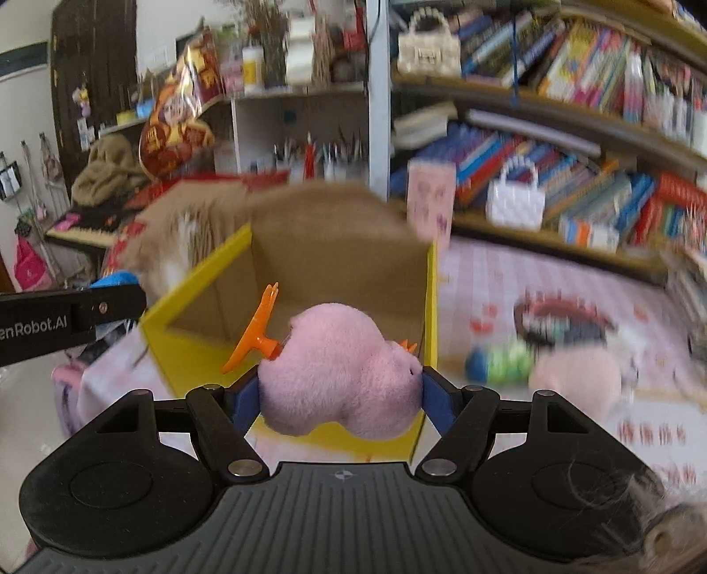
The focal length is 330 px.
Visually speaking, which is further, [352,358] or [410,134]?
[410,134]

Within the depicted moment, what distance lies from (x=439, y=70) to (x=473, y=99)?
132mm

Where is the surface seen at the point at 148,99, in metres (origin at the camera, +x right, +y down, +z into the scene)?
(-0.748, -0.754, 0.957)

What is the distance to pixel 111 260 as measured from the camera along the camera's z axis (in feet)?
1.97

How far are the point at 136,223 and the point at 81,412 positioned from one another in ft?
1.60

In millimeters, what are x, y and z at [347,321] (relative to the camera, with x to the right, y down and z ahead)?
(2, 11, 122)

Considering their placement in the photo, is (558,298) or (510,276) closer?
(558,298)

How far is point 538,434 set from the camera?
0.200ft

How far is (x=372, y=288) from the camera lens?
0.43 metres

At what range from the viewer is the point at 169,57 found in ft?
3.09

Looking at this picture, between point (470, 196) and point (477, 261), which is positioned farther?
point (470, 196)

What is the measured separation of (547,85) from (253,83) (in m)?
0.69

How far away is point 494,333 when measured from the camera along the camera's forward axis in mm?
401

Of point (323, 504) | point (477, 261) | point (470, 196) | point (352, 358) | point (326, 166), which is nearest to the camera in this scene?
point (323, 504)

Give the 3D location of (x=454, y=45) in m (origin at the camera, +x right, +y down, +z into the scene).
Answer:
(0.211, -0.460, 0.458)

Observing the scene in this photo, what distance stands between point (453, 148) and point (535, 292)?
0.36m

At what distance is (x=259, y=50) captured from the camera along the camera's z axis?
25.81 inches

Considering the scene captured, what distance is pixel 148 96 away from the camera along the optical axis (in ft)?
3.16

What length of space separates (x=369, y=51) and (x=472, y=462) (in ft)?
2.21

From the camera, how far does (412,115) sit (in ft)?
2.04

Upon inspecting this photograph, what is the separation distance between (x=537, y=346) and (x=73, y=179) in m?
2.60

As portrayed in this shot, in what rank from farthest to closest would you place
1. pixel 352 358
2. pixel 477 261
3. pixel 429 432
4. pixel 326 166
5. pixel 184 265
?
pixel 326 166 > pixel 477 261 > pixel 184 265 > pixel 429 432 > pixel 352 358

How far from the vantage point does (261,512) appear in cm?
4.4
